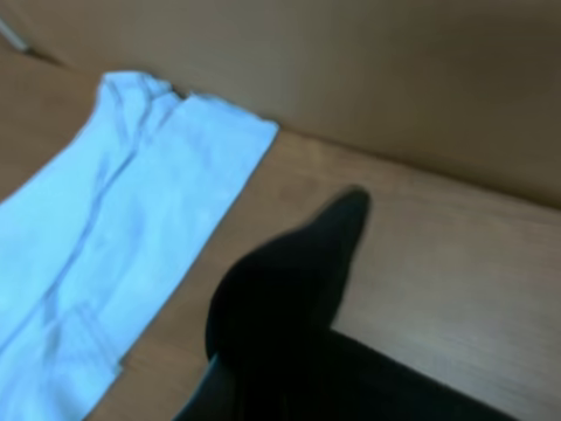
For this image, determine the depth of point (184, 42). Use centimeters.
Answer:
35.9 cm
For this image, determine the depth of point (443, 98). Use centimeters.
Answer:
29.9 cm
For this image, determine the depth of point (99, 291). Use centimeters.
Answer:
36.6 cm
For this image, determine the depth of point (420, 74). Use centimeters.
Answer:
28.7 cm
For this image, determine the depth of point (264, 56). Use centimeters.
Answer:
33.4 cm
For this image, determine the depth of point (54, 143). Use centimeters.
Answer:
45.7 cm
